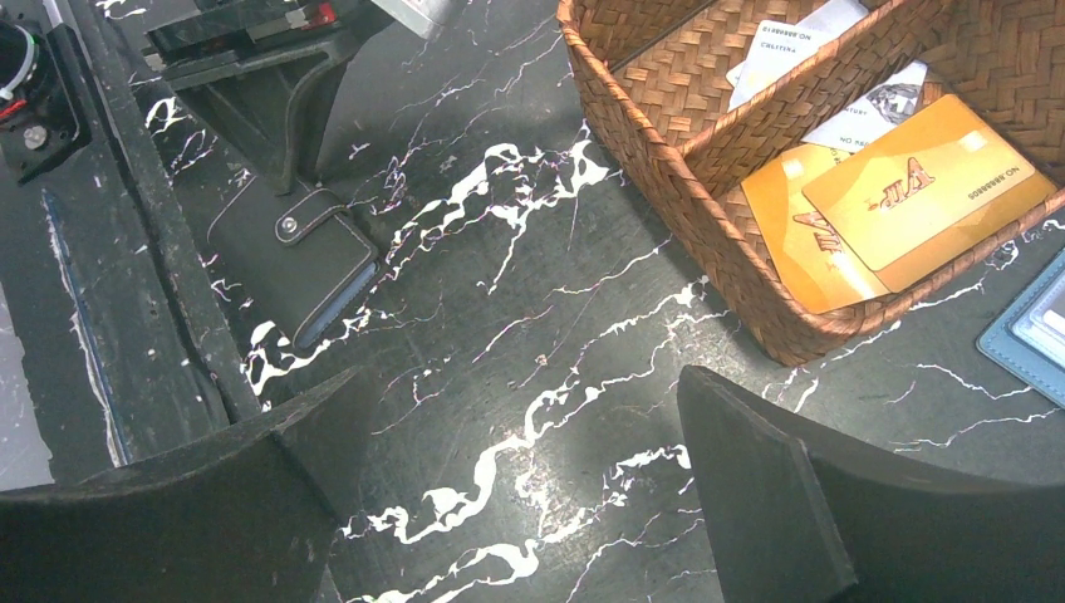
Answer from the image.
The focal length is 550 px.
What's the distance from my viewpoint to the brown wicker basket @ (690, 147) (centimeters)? 21.2
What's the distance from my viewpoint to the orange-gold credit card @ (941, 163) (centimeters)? 25.7
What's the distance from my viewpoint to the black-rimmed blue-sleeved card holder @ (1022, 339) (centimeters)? 23.4
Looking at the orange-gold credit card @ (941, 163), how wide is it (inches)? 2.1
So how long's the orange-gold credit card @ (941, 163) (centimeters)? 8.4
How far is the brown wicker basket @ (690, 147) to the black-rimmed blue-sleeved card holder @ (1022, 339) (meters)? 0.171
